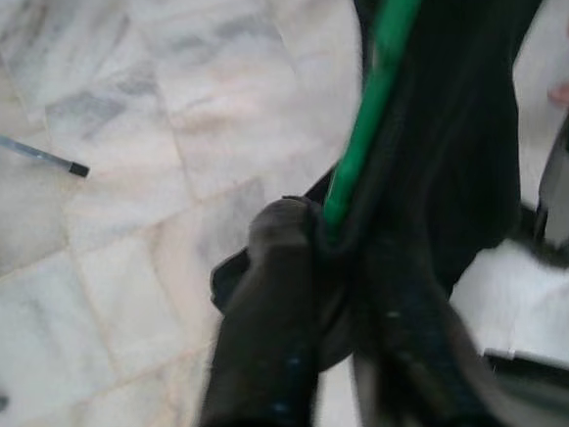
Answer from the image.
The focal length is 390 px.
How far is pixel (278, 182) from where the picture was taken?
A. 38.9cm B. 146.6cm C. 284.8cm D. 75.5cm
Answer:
D
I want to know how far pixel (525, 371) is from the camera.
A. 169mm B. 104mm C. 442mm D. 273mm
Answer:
D
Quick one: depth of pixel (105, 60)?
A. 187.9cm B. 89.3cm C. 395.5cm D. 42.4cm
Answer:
B
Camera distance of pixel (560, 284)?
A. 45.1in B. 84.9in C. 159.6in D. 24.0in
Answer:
D
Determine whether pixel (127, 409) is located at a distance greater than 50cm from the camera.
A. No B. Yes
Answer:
B
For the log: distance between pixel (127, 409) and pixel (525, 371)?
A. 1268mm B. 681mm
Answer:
B
